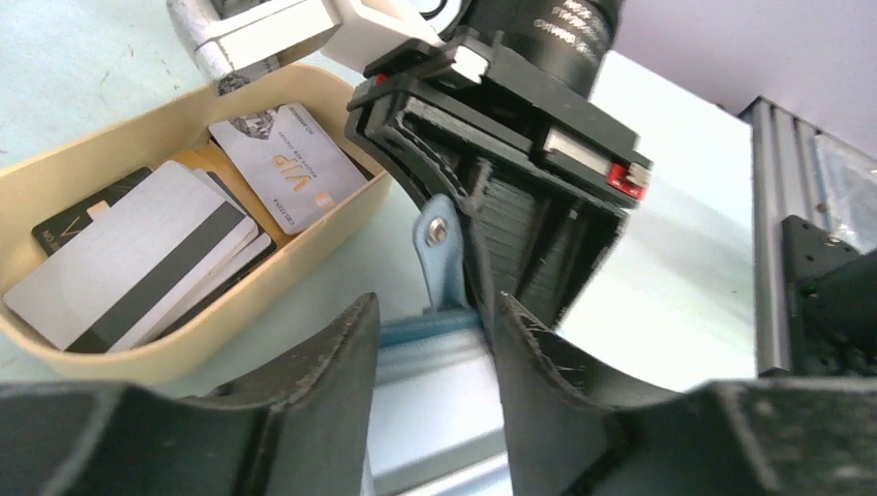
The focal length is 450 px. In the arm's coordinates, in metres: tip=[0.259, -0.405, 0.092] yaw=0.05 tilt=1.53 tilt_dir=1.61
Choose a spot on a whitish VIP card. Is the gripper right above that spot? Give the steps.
Whitish VIP card: at (302, 176)
Spot straight below the gripper: (419, 332)
Gap right in the image ≈ -0.060 m
Gap up in the image ≈ 0.100 m
Image right, in the arm's axes = (cos(yaw), sin(yaw)) = (cos(0.05), sin(0.05)) = (0.999, 0.050)
Image up, in the arm's axes = (-sin(yaw), cos(yaw)) = (-0.050, 0.999)
Move = gap right * image right + gap up * image up = -0.060 * (0.999, 0.050) + 0.100 * (-0.050, 0.999) = (-0.065, 0.097) m
Target = tip + move = (0.259, -0.405) + (-0.065, 0.097) = (0.194, -0.308) m
Distance to move = sqrt((-0.065)^2 + 0.097^2) = 0.117 m
Lined up (within 0.02 m)? 0.117 >= 0.02, so no
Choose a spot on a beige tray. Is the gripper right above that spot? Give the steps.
Beige tray: at (53, 180)
Spot straight below the gripper: (419, 332)
Gap right in the image ≈ -0.156 m
Gap up in the image ≈ 0.062 m
Image right, in the arm's axes = (cos(yaw), sin(yaw)) = (cos(0.05), sin(0.05)) = (0.999, 0.050)
Image up, in the arm's axes = (-sin(yaw), cos(yaw)) = (-0.050, 0.999)
Move = gap right * image right + gap up * image up = -0.156 * (0.999, 0.050) + 0.062 * (-0.050, 0.999) = (-0.159, 0.054) m
Target = tip + move = (0.259, -0.405) + (-0.159, 0.054) = (0.100, -0.351) m
Distance to move = sqrt((-0.159)^2 + 0.054^2) = 0.168 m
Lined up (within 0.02 m)? 0.168 >= 0.02, so no
